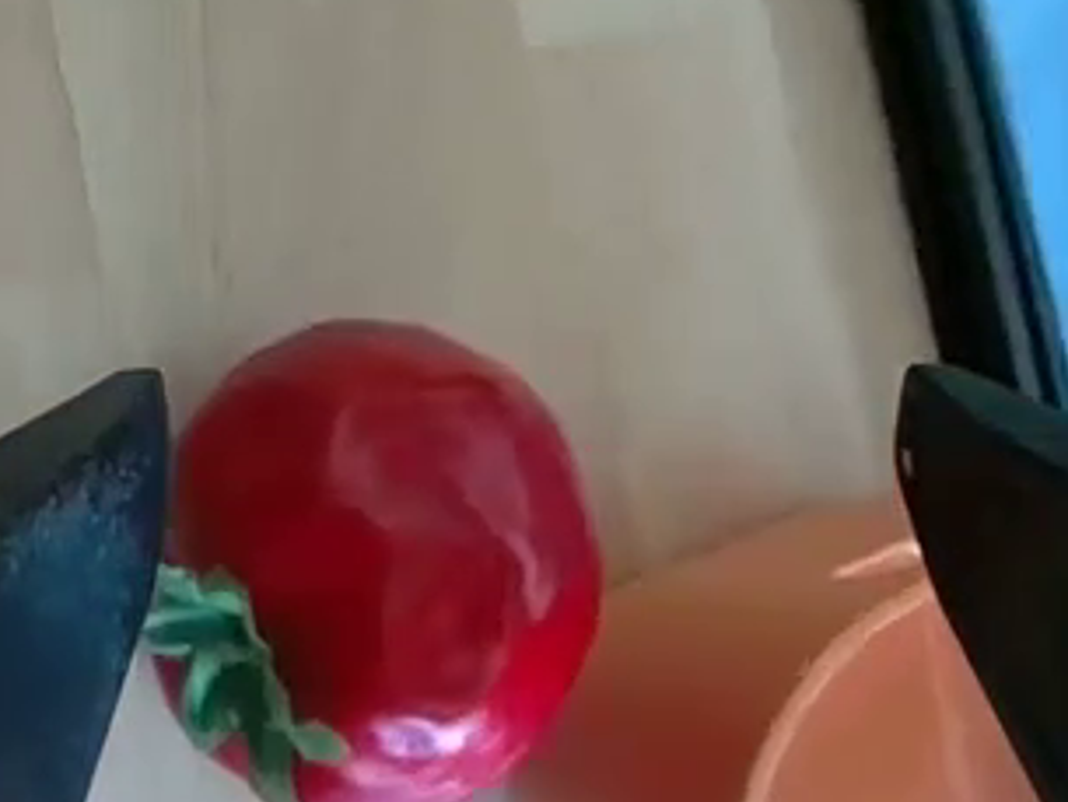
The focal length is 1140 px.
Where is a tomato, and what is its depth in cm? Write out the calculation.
Pixel: (383, 579)
Endpoints: (215, 752), (528, 389)
Span in pixels = √((528 - 215)² + (752 - 389)²) = 479 px
Physical span ≈ 6.3 cm
Depth = focal length · physical span / span in pixels = 1140 · 6.3 / 479 = 15.0 cm
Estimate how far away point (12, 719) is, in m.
0.075
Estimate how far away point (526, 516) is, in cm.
14.9
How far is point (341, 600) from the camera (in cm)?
13.9
